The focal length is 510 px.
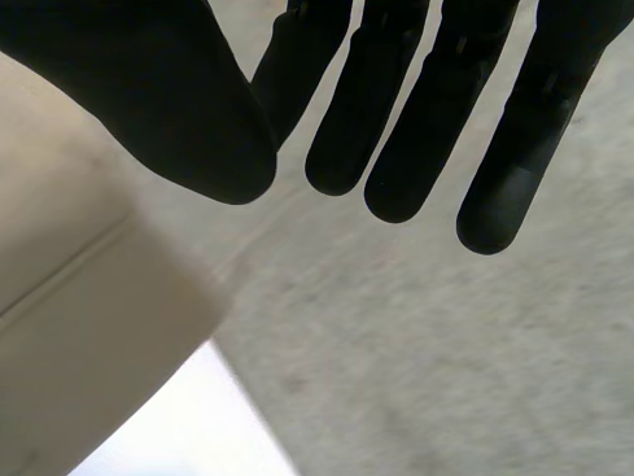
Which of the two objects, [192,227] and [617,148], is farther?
[192,227]

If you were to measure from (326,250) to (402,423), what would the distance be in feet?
0.82

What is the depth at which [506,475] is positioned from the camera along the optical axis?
0.61 metres

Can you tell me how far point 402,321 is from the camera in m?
0.67

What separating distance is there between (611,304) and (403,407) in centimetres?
28.0

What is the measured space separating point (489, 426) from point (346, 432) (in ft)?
0.61

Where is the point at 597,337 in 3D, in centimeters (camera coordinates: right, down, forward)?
(32.1, 11.4, 57.6)

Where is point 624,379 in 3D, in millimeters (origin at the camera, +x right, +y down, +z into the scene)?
(344, 158, 560)

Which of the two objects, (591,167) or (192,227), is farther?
(192,227)

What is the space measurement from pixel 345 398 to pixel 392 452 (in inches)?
3.54

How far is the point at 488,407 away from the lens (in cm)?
62.0

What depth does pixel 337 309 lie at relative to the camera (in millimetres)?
706

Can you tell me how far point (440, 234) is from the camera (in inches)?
25.93

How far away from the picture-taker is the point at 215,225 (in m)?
0.79

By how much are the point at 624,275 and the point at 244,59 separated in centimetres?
60.4

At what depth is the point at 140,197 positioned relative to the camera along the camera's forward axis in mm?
851

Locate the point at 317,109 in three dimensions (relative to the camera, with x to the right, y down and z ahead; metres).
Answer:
(0.000, -0.186, 0.739)

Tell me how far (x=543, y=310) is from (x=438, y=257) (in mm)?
140

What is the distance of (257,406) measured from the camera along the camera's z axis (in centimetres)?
73.8

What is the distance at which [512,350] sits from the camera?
612 millimetres
